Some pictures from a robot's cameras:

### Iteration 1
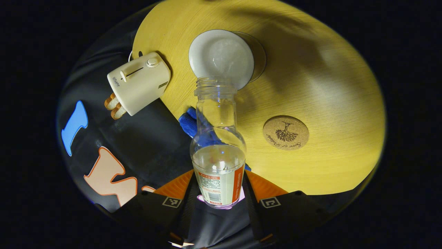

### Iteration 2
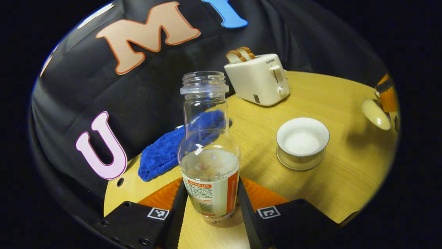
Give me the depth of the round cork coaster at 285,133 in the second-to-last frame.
I'd say 17.3 cm.
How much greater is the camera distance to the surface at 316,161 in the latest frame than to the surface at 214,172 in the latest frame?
5.7 cm.
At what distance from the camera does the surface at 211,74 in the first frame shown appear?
The depth is 12.7 cm.
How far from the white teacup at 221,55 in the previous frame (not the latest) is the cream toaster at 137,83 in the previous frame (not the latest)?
Best guess: 20.2 cm.
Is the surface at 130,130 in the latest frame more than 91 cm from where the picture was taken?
nope
